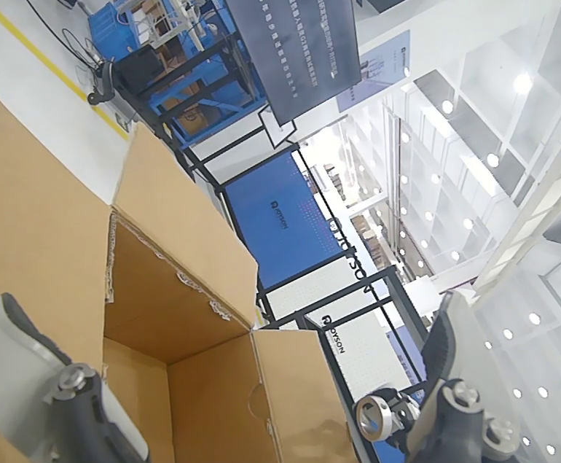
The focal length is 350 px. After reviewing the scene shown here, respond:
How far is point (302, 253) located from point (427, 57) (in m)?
2.412

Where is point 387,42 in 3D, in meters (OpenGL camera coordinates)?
(1.010, 1.766, -3.488)

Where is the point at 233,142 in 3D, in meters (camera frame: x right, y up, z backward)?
(-0.467, 0.872, -3.590)

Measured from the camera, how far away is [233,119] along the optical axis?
11.306ft

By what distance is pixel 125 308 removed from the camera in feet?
1.329

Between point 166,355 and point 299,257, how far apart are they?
9.849ft

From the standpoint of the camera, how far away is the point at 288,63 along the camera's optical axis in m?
2.769

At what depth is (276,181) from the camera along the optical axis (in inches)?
152.76

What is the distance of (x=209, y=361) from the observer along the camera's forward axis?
511 mm

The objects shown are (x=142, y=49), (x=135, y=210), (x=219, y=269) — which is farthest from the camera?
(x=142, y=49)

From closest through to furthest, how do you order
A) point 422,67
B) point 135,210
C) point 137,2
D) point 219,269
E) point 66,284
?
point 66,284
point 135,210
point 219,269
point 137,2
point 422,67

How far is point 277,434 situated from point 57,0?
10.580 ft

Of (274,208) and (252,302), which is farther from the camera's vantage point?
(274,208)

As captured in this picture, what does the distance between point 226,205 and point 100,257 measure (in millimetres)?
3750

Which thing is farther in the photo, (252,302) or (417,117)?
(417,117)

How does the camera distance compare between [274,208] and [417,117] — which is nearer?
[274,208]

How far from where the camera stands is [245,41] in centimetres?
249.2

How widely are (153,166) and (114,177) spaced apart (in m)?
1.875

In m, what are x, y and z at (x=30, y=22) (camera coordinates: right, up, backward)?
(-1.407, 1.181, -2.006)

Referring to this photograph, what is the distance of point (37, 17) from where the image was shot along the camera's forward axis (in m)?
2.122

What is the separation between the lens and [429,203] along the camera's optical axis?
7.181 meters

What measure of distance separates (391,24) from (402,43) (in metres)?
0.243

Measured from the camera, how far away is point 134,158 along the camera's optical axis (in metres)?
0.344
